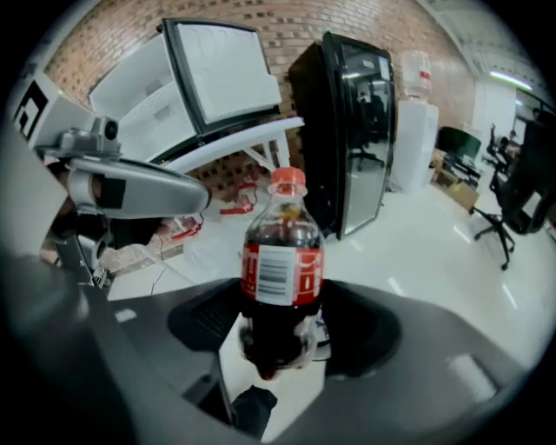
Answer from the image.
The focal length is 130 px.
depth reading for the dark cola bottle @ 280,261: 6.8 centimeters
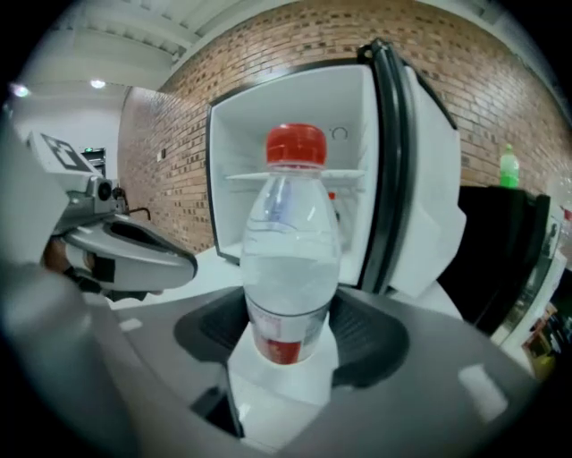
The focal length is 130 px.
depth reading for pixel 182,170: 95.1 centimeters
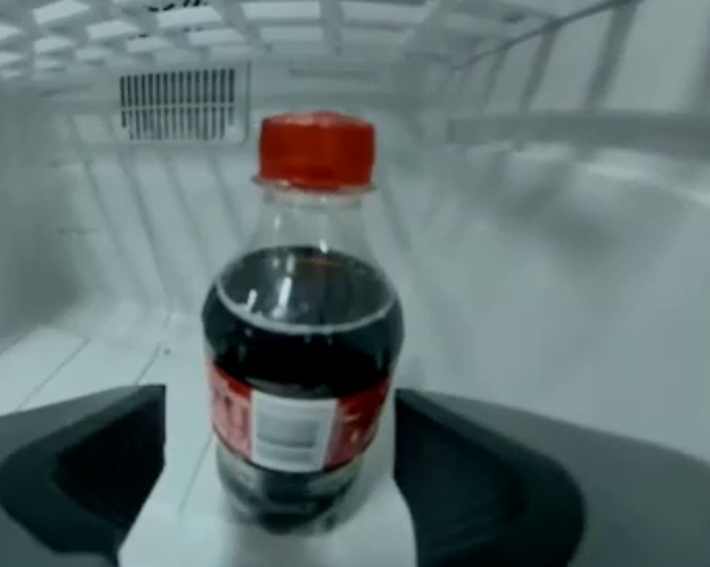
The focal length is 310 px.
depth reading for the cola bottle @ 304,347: 6.9 centimeters
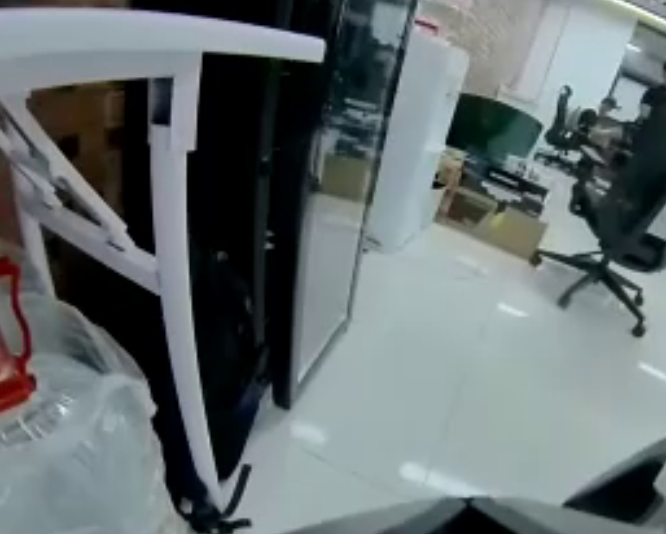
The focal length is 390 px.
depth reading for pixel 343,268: 96.8 centimeters
